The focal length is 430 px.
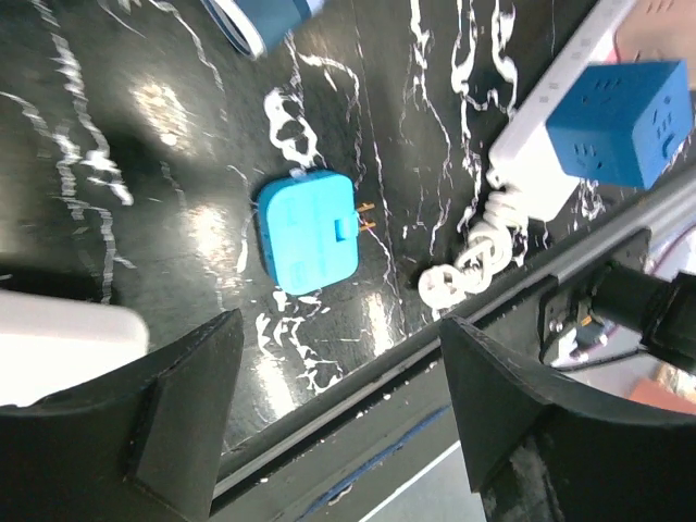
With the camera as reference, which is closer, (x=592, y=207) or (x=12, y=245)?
(x=12, y=245)

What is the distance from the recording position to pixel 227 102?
20.6cm

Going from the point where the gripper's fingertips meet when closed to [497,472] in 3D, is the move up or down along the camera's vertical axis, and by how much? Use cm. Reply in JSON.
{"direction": "down", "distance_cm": 2.7}

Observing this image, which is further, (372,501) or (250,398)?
(372,501)

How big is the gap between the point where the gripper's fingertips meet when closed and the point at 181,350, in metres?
0.062

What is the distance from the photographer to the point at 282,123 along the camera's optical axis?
224 mm

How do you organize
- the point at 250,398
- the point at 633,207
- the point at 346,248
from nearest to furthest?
the point at 346,248 < the point at 250,398 < the point at 633,207

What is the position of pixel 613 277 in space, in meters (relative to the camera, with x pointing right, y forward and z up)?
(0.281, 0.447, -0.014)

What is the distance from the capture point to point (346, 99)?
9.43 inches

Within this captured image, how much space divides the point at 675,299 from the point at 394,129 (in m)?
0.329

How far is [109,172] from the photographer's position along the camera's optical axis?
188 millimetres

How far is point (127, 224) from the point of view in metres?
0.200

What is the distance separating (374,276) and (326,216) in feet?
0.244

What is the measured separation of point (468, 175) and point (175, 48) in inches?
8.32

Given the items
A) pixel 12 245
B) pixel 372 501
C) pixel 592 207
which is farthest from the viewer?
pixel 592 207

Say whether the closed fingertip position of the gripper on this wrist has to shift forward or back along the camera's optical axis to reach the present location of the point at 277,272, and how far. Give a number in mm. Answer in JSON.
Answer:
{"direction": "forward", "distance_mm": 86}

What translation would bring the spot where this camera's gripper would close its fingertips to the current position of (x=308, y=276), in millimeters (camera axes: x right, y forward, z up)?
(-22, 97, 12)

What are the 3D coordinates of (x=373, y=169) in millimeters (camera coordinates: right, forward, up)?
(15, 266, 60)

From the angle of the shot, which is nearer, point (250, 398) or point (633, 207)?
point (250, 398)

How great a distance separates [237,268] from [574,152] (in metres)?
0.243

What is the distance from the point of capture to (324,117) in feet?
0.775

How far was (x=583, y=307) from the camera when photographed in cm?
46.5

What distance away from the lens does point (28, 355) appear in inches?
6.14

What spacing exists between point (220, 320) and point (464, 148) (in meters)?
0.235

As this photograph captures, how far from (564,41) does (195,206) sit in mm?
301

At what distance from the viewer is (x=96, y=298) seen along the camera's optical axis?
20.3cm

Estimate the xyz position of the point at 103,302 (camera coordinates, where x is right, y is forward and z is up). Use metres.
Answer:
(-0.120, 0.206, -0.019)
